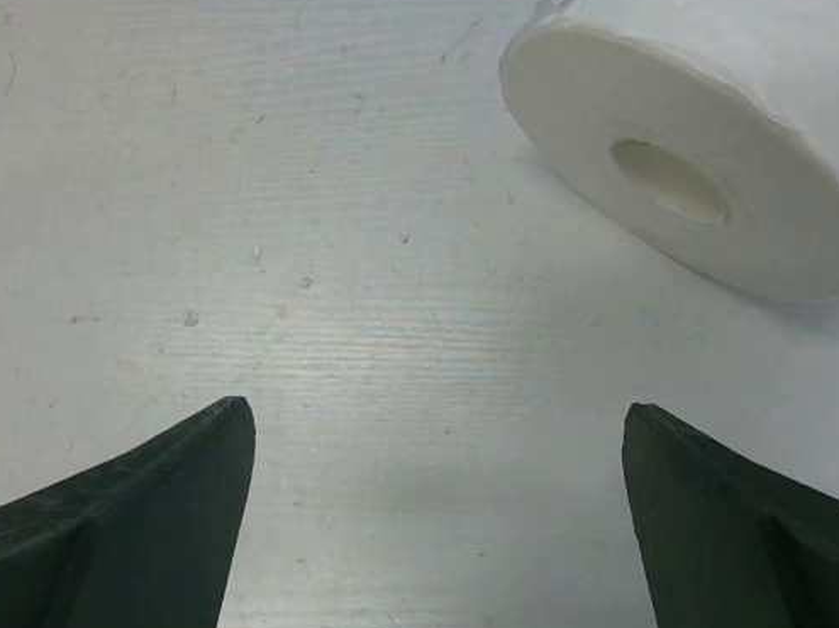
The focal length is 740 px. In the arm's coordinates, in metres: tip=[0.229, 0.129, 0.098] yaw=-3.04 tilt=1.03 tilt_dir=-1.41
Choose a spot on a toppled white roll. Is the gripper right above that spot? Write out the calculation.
Toppled white roll: pixel (758, 71)
Going straight down, the gripper lands at: (470, 425)
Error right in the image ≈ 0.065 m
Error up in the image ≈ 0.066 m
Image right, in the arm's axes = (cos(yaw), sin(yaw)) = (cos(-3.04), sin(-3.04)) = (-0.995, -0.101)
Image up, in the arm's axes = (-sin(yaw), cos(yaw)) = (0.101, -0.995)
Move = error right * image right + error up * image up = 0.065 * (-0.995, -0.101) + 0.066 * (0.101, -0.995) = (-0.058, -0.072) m
Target = tip + move = (0.229, 0.129) + (-0.058, -0.072) = (0.171, 0.057) m
Length of the move = sqrt((-0.058)^2 + (-0.072)^2) = 0.092 m
Lined up (within 0.02 m)? 0.092 >= 0.02, so no
